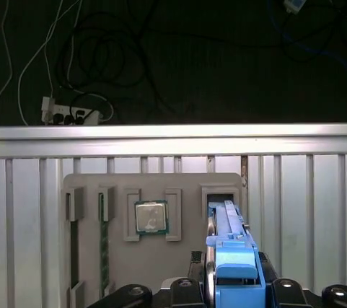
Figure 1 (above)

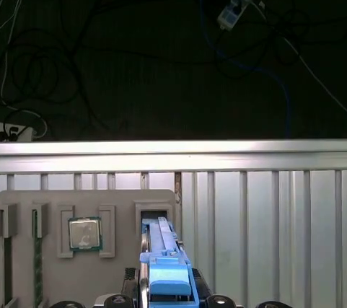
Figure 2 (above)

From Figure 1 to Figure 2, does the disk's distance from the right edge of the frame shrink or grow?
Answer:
Grow
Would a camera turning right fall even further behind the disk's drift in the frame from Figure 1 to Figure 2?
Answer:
Yes
